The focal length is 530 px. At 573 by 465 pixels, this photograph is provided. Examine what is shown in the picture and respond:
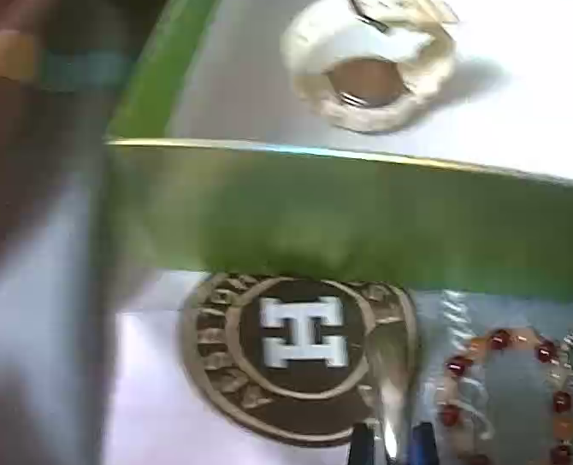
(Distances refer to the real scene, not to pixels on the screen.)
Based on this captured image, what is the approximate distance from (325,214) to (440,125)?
10.9cm

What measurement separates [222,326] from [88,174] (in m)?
0.073

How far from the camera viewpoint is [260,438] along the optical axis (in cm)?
15.7

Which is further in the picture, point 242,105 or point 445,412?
point 242,105

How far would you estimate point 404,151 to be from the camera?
0.736 ft

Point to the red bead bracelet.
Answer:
(510, 412)

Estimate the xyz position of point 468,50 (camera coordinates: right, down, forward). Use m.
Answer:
(0.094, -0.102, 0.264)

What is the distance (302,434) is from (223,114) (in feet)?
0.464

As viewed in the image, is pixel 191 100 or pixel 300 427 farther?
pixel 191 100

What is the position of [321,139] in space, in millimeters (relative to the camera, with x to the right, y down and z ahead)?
(14, -40, 227)

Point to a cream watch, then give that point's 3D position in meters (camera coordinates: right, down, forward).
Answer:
(369, 61), at (0.035, -0.079, 0.233)

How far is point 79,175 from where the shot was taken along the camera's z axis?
0.588ft

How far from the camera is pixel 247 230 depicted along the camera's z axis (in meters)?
0.167

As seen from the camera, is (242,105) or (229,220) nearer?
(229,220)

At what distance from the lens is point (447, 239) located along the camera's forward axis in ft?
0.521

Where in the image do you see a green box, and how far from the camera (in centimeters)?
(458, 228), 15.3 centimeters

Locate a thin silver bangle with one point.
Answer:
(392, 382)

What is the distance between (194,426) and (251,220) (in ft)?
0.220

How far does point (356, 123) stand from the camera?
0.223 metres

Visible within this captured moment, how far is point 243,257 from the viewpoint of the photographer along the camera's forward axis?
182mm

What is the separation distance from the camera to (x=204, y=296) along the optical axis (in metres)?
0.186
